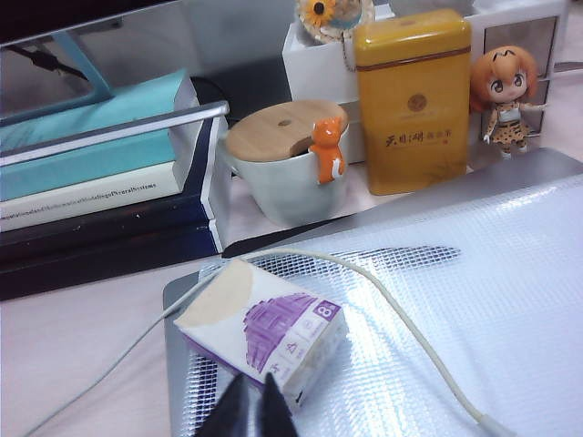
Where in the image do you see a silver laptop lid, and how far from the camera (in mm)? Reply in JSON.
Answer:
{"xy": [510, 274], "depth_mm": 235}

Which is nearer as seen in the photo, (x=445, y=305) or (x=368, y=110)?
(x=445, y=305)

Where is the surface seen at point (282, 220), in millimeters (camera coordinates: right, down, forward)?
(-12, 3, 358)

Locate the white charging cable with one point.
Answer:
(396, 309)

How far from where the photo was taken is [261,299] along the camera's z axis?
0.710ft

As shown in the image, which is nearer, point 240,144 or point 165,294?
point 165,294

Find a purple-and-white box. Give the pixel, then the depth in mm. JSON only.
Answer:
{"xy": [265, 332], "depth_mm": 194}

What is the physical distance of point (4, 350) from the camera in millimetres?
308

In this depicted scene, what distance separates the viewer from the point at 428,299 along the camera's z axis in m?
0.233

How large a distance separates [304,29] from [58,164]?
0.785 feet

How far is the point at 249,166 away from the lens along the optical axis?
321 millimetres

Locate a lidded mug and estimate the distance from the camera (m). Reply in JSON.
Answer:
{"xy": [283, 174], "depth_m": 0.314}

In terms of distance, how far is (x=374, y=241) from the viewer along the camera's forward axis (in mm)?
277

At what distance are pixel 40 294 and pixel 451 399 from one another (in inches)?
13.14

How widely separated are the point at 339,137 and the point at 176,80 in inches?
9.38

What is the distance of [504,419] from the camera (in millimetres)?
177

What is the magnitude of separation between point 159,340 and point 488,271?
217mm

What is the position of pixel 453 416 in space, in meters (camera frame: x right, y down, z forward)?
(0.068, 0.087, 0.182)

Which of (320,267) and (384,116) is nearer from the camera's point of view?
(320,267)

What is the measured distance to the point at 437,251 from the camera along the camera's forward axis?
0.259 m

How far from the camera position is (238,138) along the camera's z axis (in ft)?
1.126
